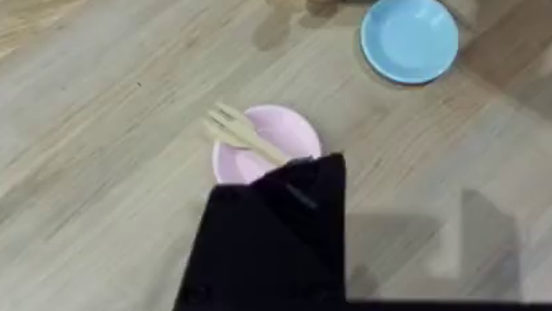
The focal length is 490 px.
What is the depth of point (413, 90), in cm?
39.1
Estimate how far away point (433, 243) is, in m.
0.362
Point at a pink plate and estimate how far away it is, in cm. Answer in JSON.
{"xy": [284, 128], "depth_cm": 36.8}
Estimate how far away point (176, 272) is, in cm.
34.3
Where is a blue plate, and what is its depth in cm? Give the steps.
Position in the image: (409, 35)
Opposite edges: (362, 38), (457, 38)
Size in the image = 457 − 362 = 95 px
Actual size ≈ 7.7 cm
Depth = focal length × actual size / size in the image = 490 × 7.7 / 95 = 39.7 cm
